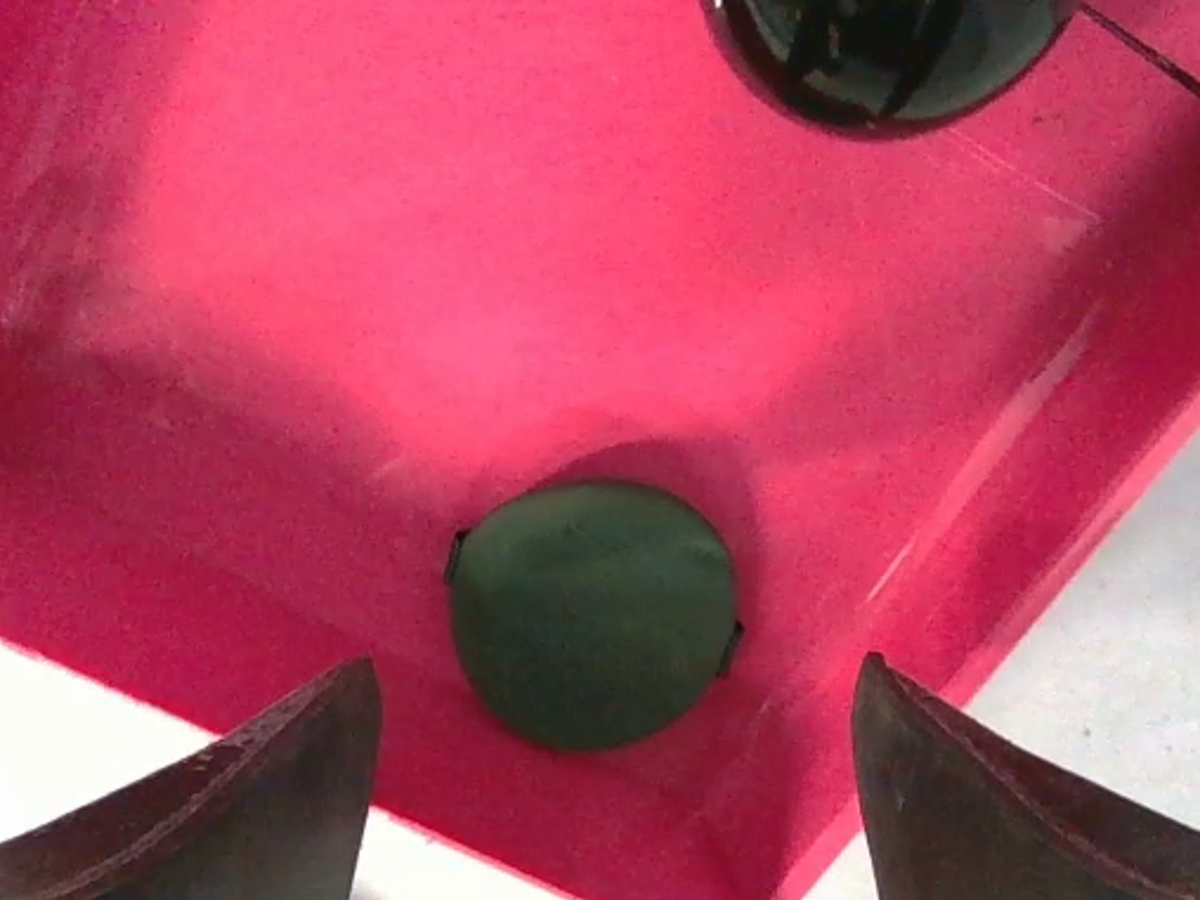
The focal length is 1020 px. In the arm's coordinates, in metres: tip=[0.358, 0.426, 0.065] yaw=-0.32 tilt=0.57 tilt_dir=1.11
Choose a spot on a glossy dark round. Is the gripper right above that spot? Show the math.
Glossy dark round: at (589, 577)
Spot straight below the gripper: (597, 609)
Offset right in the image ≈ -0.001 m
Offset up in the image ≈ 0.006 m
Image right, in the arm's axes = (cos(yaw), sin(yaw)) = (cos(-0.32), sin(-0.32)) = (0.949, -0.315)
Image up, in the arm's axes = (-sin(yaw), cos(yaw)) = (0.315, 0.949)
Move = offset right * image right + offset up * image up = -0.001 * (0.949, -0.315) + 0.006 * (0.315, 0.949) = (0.001, 0.006) m
New position = tip + move = (0.358, 0.426) + (0.001, 0.006) = (0.359, 0.432) m
Distance to move = sqrt(0.001^2 + 0.006^2) = 0.006 m
Lined up (within 0.02 m)? 0.006 < 0.02, so yes
